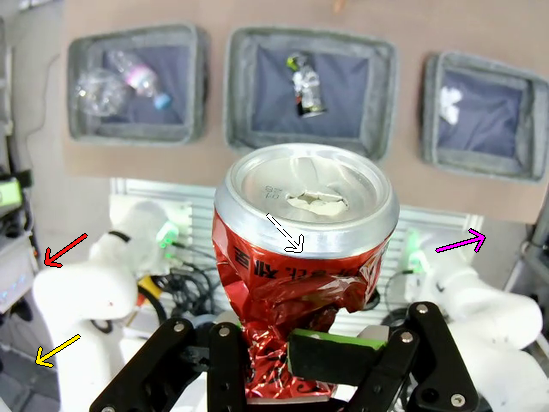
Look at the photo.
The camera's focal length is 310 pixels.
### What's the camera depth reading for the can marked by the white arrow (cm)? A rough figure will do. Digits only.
10

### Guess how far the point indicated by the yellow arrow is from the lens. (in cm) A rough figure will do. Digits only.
259

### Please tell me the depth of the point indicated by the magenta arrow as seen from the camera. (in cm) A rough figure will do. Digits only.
156

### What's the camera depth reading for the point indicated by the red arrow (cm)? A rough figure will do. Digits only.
193

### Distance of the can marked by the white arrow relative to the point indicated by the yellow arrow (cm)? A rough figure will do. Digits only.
408

